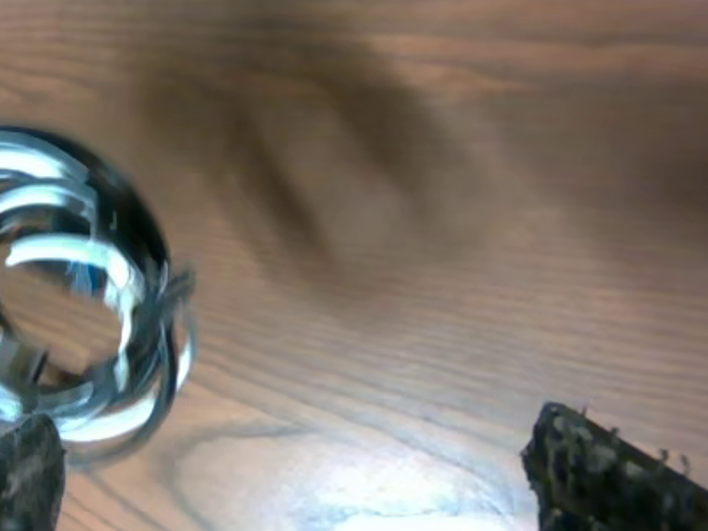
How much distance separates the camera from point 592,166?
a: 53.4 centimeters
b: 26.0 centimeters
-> b
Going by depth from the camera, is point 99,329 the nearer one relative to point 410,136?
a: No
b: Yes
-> a
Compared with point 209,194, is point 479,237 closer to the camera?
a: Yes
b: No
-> a
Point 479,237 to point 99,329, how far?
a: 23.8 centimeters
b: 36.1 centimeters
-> a
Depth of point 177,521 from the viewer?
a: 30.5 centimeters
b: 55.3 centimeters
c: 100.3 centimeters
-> a
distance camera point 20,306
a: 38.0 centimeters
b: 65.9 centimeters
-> a
